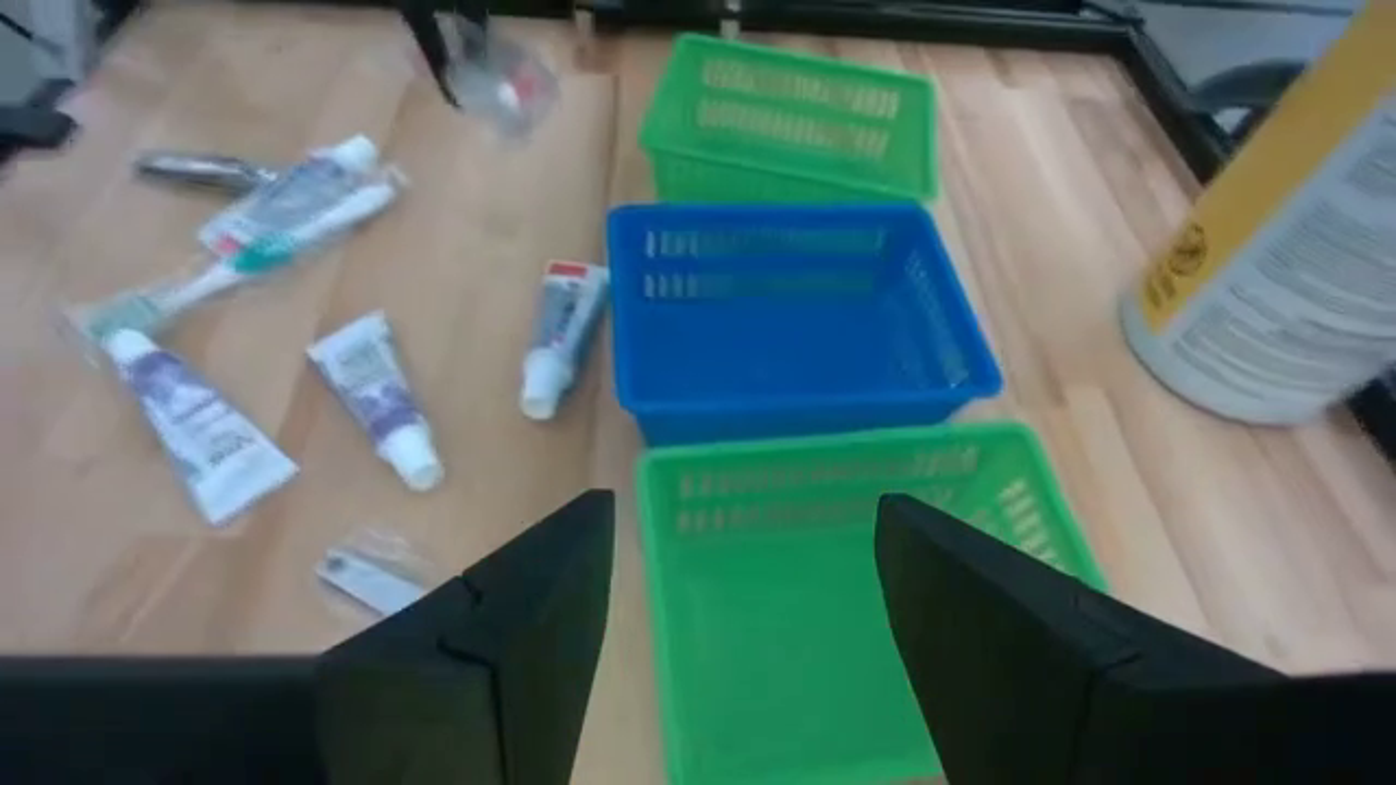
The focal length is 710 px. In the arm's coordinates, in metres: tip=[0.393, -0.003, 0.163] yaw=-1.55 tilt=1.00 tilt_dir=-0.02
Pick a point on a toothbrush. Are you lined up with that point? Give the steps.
Toothbrush: at (142, 308)
Spot straight below the gripper: (692, 744)
Offset right in the image ≈ -0.256 m
Offset up in the image ≈ 0.174 m
Image right, in the arm's axes = (cos(yaw), sin(yaw)) = (cos(-1.55), sin(-1.55)) = (0.021, -1.000)
Image up, in the arm's axes = (-sin(yaw), cos(yaw)) = (1.000, 0.021)
Move = offset right × image right + offset up × image up = -0.256 × (0.021, -1.000) + 0.174 × (1.000, 0.021) = (0.169, 0.260) m
Target = tip + move = (0.393, -0.003) + (0.169, 0.260) = (0.562, 0.257) m
Distance to move = √(0.169² + 0.260²) = 0.310 m
Lined up (within 0.02 m)? 0.310 ≥ 0.02, so no
